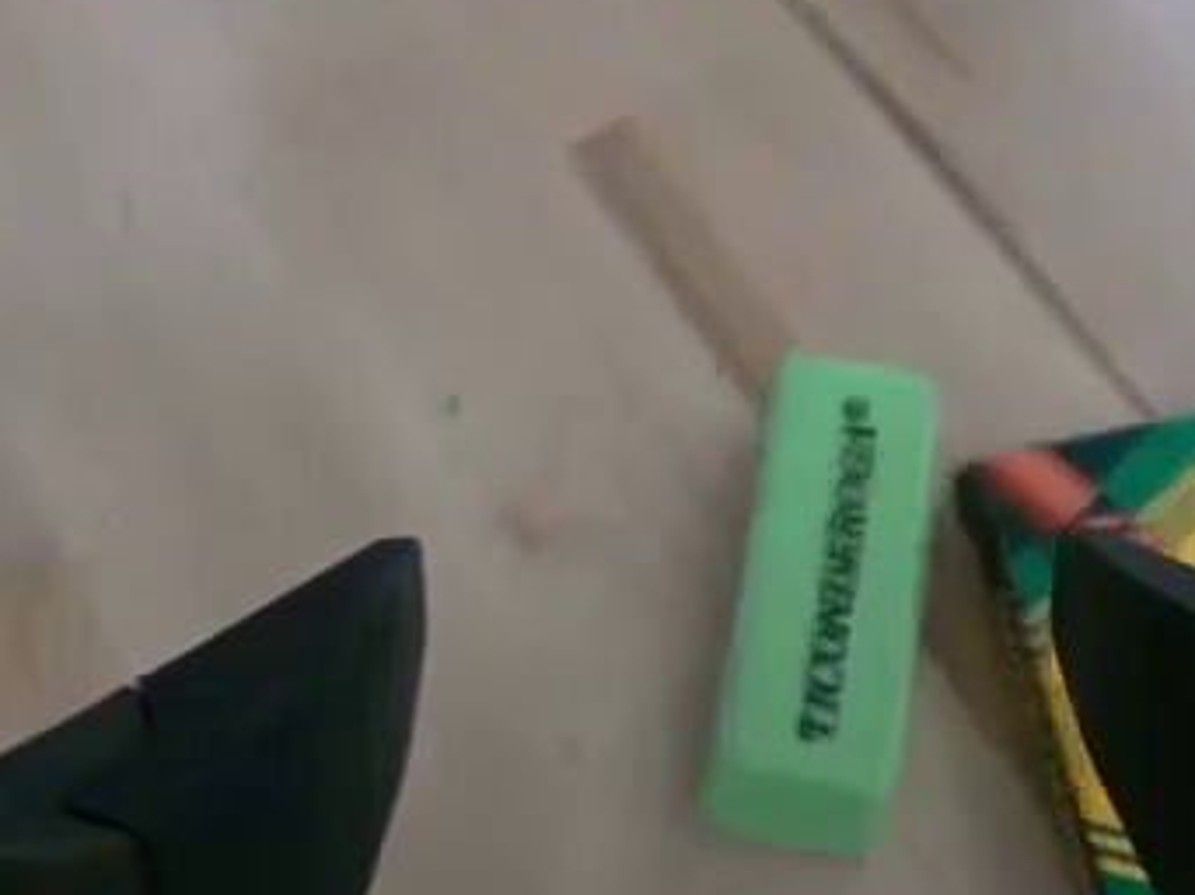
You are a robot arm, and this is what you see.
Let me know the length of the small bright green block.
about 6.0 centimeters
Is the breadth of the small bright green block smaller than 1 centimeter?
nope
